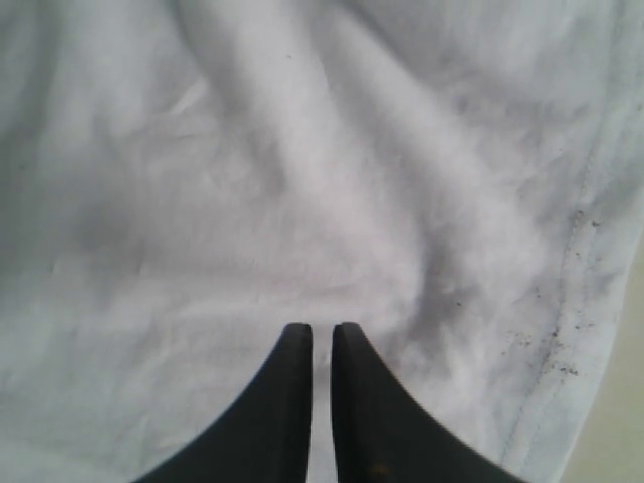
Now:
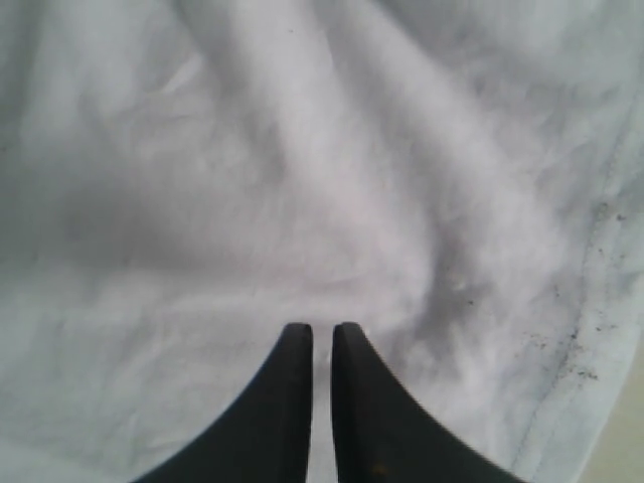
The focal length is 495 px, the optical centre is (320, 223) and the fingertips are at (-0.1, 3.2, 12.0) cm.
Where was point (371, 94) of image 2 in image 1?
[363, 113]
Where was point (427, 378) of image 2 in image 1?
[420, 377]
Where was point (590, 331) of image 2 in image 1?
[569, 329]
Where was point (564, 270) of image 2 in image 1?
[544, 273]
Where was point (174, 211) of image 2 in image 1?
[181, 224]
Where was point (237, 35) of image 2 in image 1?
[240, 61]
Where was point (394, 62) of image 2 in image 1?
[385, 85]
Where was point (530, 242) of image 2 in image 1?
[513, 247]
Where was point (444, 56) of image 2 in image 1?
[430, 79]
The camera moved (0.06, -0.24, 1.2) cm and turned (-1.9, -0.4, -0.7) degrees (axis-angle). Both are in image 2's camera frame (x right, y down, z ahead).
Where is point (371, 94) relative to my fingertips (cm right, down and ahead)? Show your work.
Match in image 1: (363, 113)
Lens distortion: small
Without the rotation = (363, 113) rotated by (1.9, 0.4, 0.7) degrees = (368, 96)
Parallax in x = 368 − 371 = -3 px, too small to triangulate
Depth by eye ≈ 15.8 cm
Right of the camera = (x − centre x) × depth / focal length = (371 − 320) × 15.8 / 495 = 1.6 cm
Down from the camera = (y − centre y) × depth / focal length = (94 − 223) × 15.8 / 495 = -4.1 cm
From the fingertips = (right, down, depth) − fingertips = (1.6, -4.1, 15.8) − (-0.1, 3.2, 12.0) = (1.7, -7.3, 3.8) cm
Between the fingers? no
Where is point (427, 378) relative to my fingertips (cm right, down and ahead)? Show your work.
Match in image 1: (420, 377)
Lens distortion: small
Without the rotation = (420, 377) rotated by (1.9, 0.4, 0.7) degrees = (421, 361)
Parallax in y = 361 − 378 = -17 px
Pixels from centre = 361 − 223 = 138 px
Depth = (focal length × move down − pixels from centre × move ahead) / parallax = (495 × (-0.24) − 138 × 1.2) / (-17) = (-118.8 − 165.6) / (-17) = -284.4 / (-17) = 16.7 cm
Right of the camera = (x − centre x) × depth / focal length = (427 − 320) × 16.7 / 495 = 3.6 cm
Down from the camera = (y − centre y) × depth / focal length = (378 − 223) × 16.7 / 495 = 5.2 cm
From the fingertips = (right, down, depth) − fingertips = (3.6, 5.2, 16.7) − (-0.1, 3.2, 12.0) = (3.7, 2.0, 4.7) cm
Between the fingers? no
